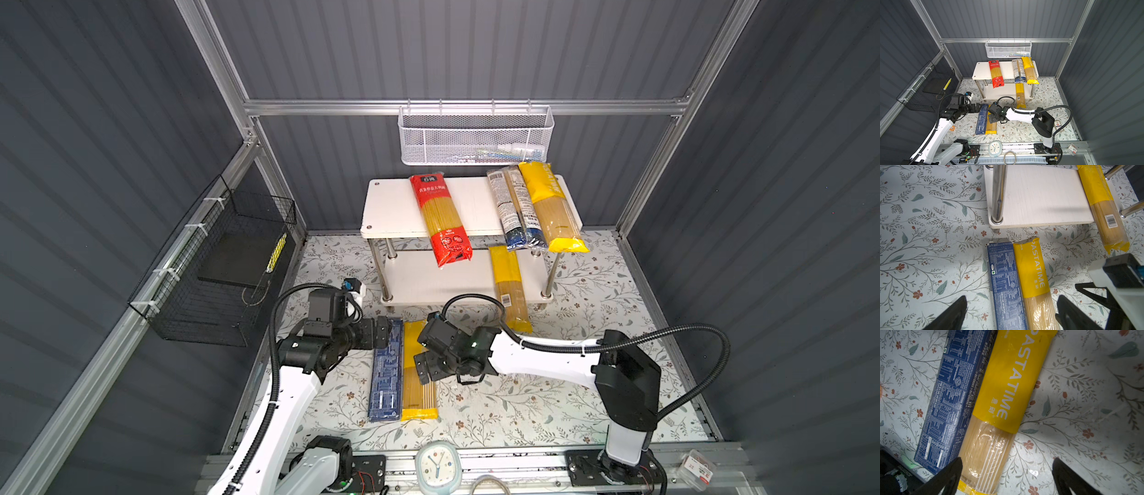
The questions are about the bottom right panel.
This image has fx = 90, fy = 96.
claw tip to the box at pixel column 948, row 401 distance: 5.0 inches
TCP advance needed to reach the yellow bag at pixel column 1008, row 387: 2.8 inches
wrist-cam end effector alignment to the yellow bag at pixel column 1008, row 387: 0.1 inches to the right, then 2.2 inches up
